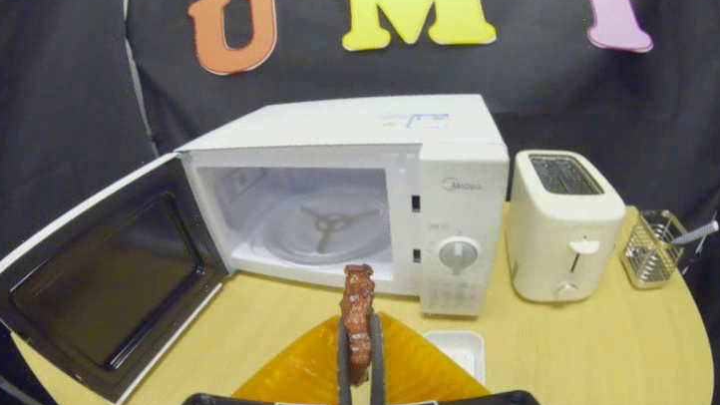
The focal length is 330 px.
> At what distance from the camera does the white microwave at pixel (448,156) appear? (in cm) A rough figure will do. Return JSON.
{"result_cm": 28}
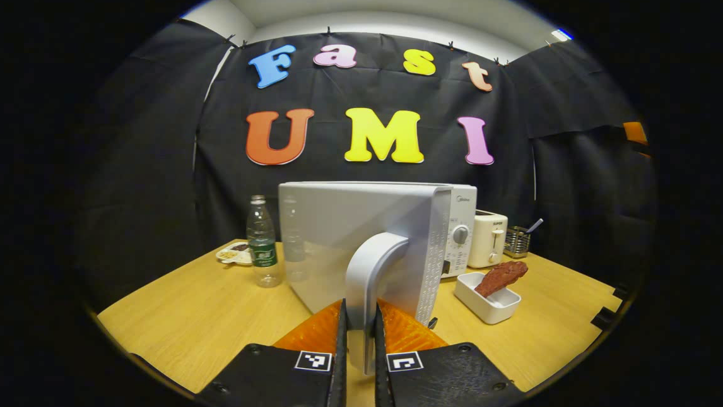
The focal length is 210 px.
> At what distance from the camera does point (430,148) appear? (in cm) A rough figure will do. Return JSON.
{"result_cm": 81}
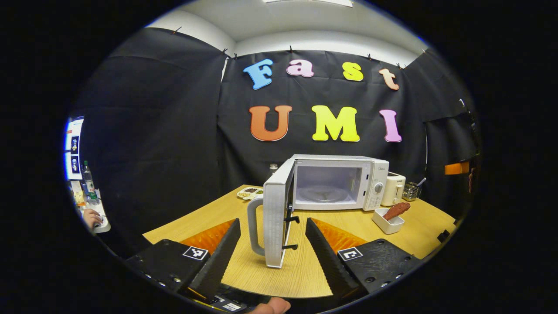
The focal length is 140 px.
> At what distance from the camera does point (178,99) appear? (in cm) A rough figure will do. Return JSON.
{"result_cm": 63}
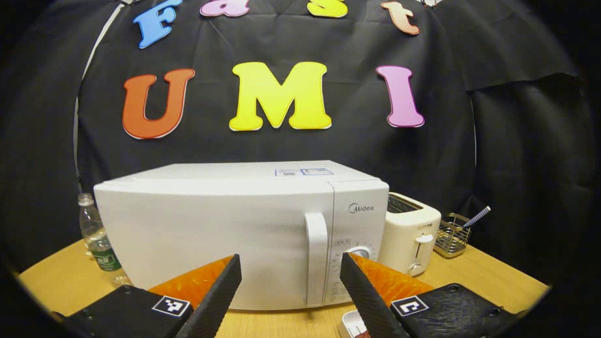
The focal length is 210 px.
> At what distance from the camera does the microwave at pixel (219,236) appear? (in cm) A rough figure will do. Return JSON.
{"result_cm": 21}
